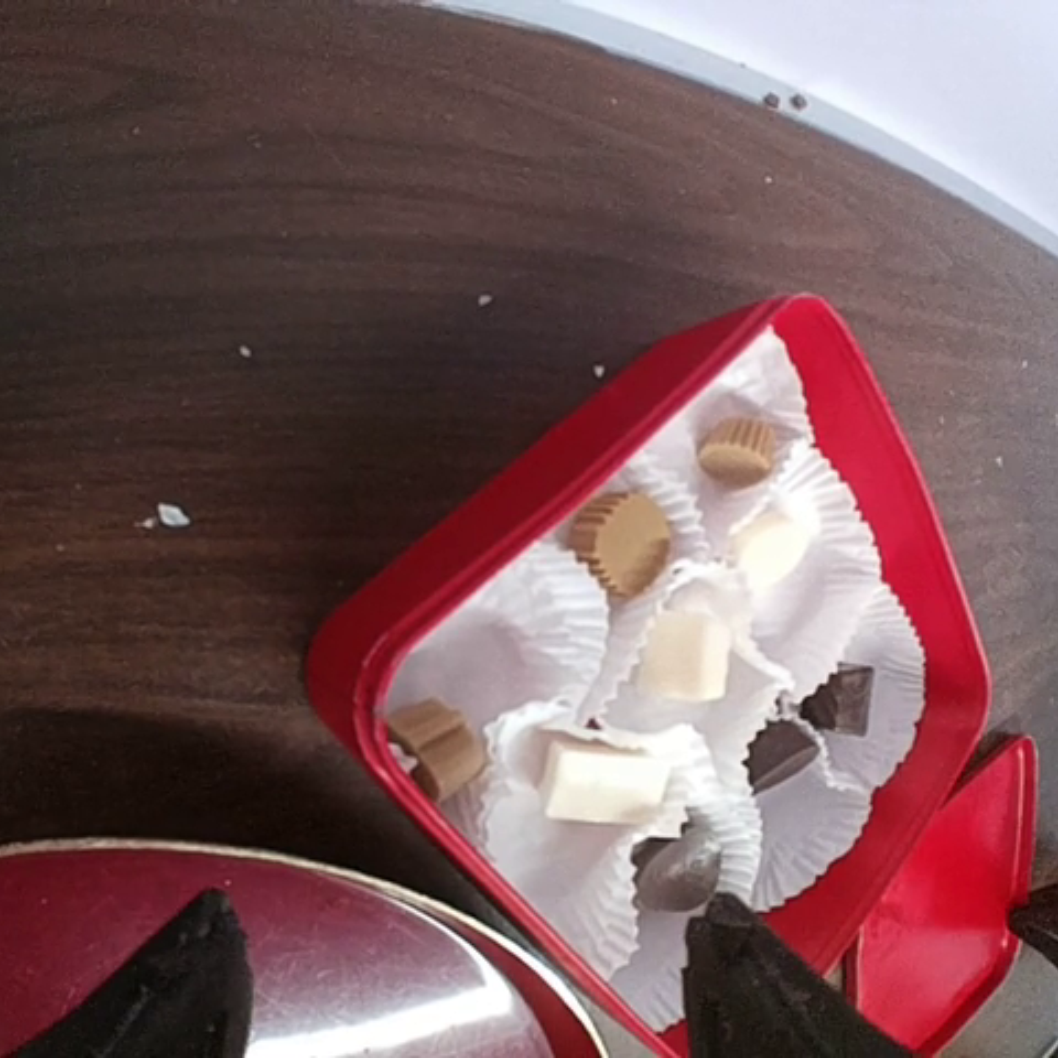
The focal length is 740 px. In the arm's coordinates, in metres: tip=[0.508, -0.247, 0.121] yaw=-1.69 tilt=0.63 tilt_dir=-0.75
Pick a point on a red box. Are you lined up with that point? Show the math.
Red box: at (364, 640)
Where the gripper would land if lowered vertically: (307, 772)
Gap right in the image: about 0.005 m
Gap up in the image: about 0.038 m
Image right, in the arm's axes = (cos(yaw), sin(yaw)) = (cos(-1.69), sin(-1.69)) = (-0.119, -0.993)
Image up, in the arm's axes = (-sin(yaw), cos(yaw)) = (0.993, -0.119)
Move = gap right * image right + gap up * image up = 0.005 * (-0.119, -0.993) + 0.038 * (0.993, -0.119) = (0.037, -0.009) m
Goal = tip + move = (0.508, -0.247) + (0.037, -0.009) = (0.545, -0.256) m
Distance to move = sqrt(0.037^2 + (-0.009)^2) = 0.038 m
Lined up (within 0.02 m)? 0.038 >= 0.02, so no
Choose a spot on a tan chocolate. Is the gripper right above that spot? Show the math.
Tan chocolate: at (737, 450)
Where the gripper would land if lowered vertically: (307, 772)
Gap right in the image: about 0.131 m
Gap up in the image: about 0.095 m
Image right, in the arm's axes = (cos(yaw), sin(yaw)) = (cos(-1.69), sin(-1.69)) = (-0.119, -0.993)
Image up, in the arm's axes = (-sin(yaw), cos(yaw)) = (0.993, -0.119)
Move = gap right * image right + gap up * image up = 0.131 * (-0.119, -0.993) + 0.095 * (0.993, -0.119) = (0.079, -0.141) m
Goal = tip + move = (0.508, -0.247) + (0.079, -0.141) = (0.587, -0.388) m
Distance to move = sqrt(0.079^2 + (-0.141)^2) = 0.162 m
Lined up (within 0.02 m)? 0.162 >= 0.02, so no
